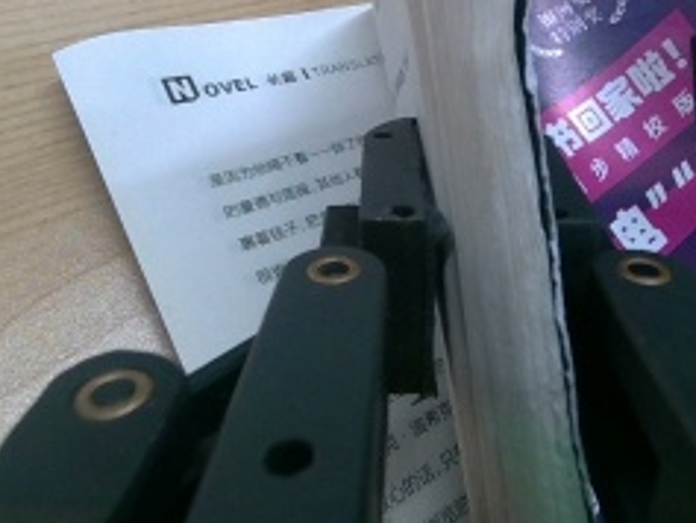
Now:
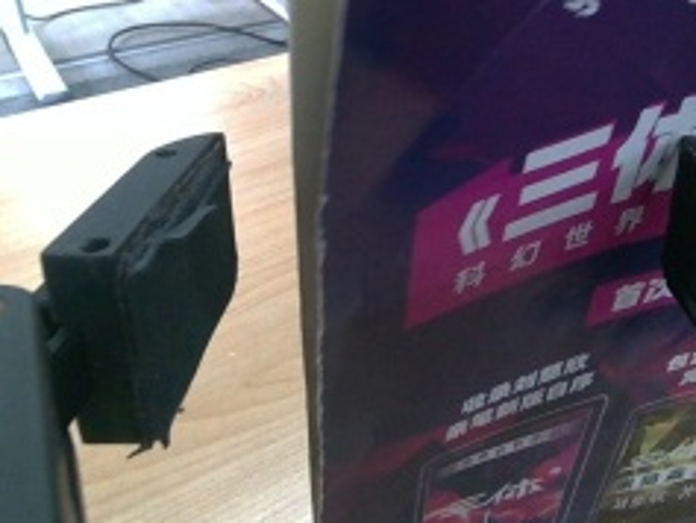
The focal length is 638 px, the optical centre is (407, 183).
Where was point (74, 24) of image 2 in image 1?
out of view
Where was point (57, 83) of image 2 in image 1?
out of view
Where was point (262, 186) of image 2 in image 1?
out of view
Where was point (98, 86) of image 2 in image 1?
out of view
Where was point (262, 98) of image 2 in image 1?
out of view
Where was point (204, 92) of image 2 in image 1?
out of view
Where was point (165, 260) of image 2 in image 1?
on the gripper
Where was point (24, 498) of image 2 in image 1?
on the gripper
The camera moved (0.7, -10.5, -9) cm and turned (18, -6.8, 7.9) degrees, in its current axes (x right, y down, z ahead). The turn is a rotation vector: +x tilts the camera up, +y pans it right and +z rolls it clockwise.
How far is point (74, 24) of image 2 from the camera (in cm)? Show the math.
Same point in image 1: out of view, so can't triangulate
Depth by eye ≈ 177.6 cm
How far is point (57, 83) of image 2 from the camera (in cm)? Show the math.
Same point in image 1: out of view, so can't triangulate
Depth by eye ≈ 148.4 cm
